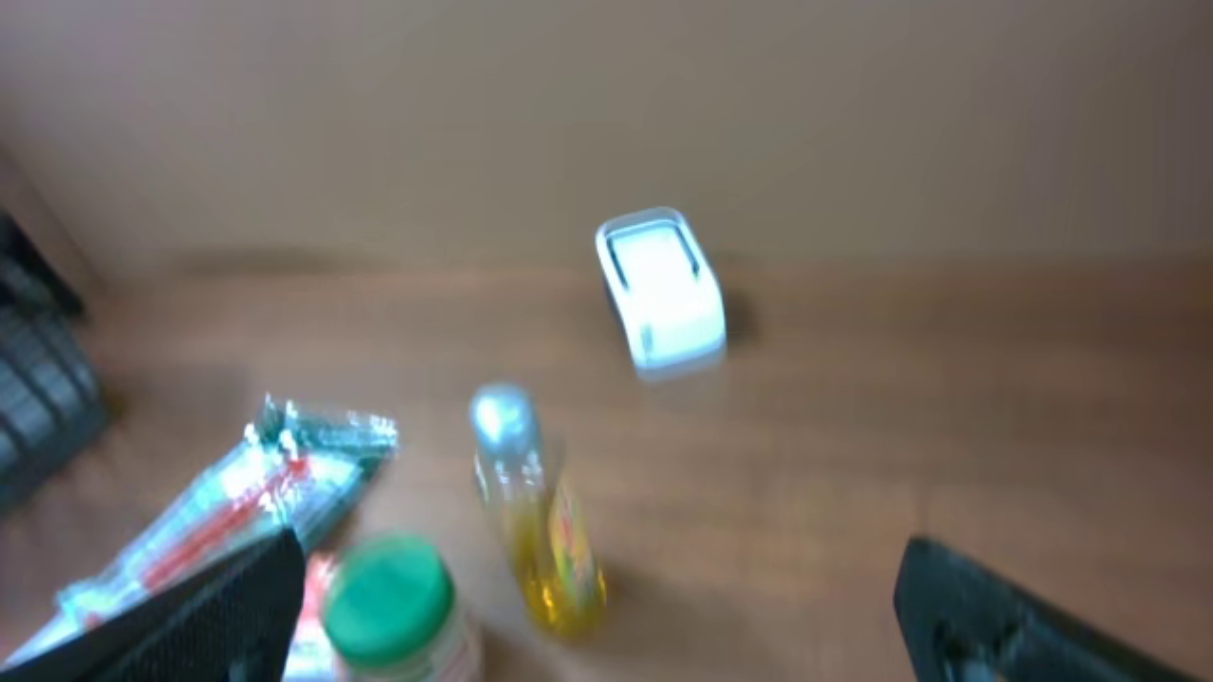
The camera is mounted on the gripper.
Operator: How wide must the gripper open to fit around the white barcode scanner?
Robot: 92 millimetres.
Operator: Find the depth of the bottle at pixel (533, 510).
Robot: 305 millimetres.
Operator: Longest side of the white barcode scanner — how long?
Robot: 159 millimetres.
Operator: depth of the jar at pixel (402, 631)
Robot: 297 millimetres.
